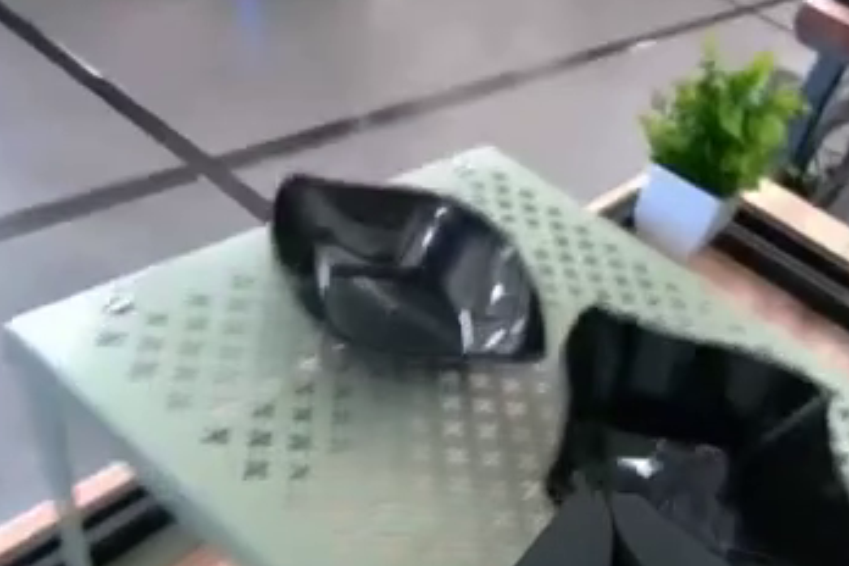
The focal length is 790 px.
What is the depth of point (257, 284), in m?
0.271
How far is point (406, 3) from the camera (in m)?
3.297
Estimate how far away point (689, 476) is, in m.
0.243
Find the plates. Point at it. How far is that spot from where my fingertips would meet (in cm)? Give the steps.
Where the fingertips would meet: at (618, 537), depth ≈ 11.0 cm
Plates: at (408, 272), depth ≈ 27.0 cm
Forward = object depth − fingertip depth = 27.0 − 11.0 = 16.0 cm
Right of the fingertips ≈ -5.7 cm
Down from the fingertips ≈ -6.2 cm
Total distance = √(forward² + right² + down²) = √(16.0² + (-5.7)² + (-6.2)²) = 18.1 cm
